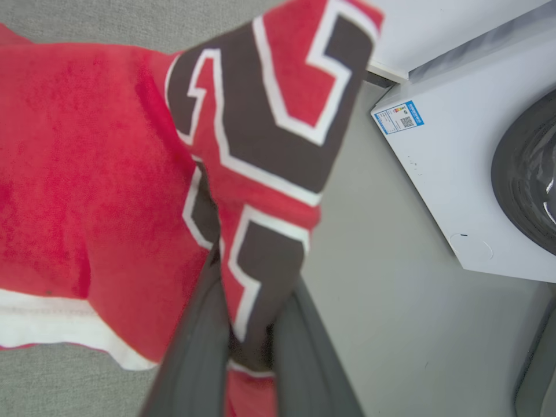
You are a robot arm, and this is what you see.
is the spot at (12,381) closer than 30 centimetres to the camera Yes.
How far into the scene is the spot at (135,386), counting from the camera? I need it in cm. Approx. 17.4 centimetres.
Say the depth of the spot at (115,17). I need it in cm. Approx. 16.7 centimetres.
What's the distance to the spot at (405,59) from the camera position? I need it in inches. Approx. 27.0 inches.
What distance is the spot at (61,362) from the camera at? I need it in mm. Approx. 151 millimetres.
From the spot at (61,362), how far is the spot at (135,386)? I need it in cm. Approx. 4.9 centimetres.
